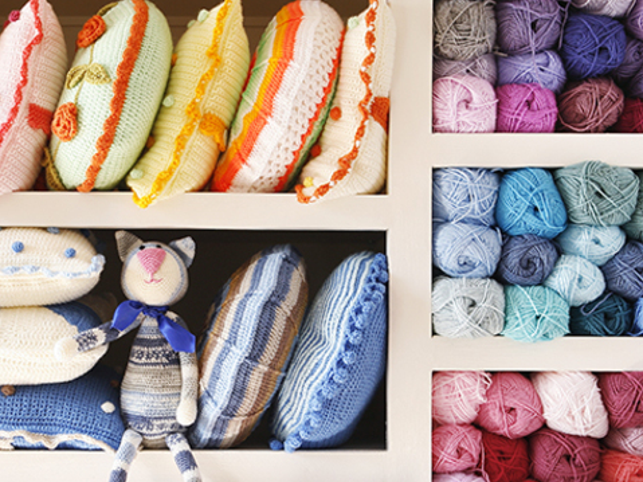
Q1. Tell me the distance from the viewpoint to the light blue knitted cushion located at x=336, y=357. In m, please. No need to be exact. Answer in a sentence.
A1. The camera is 1.3 m from the light blue knitted cushion located at x=336, y=357.

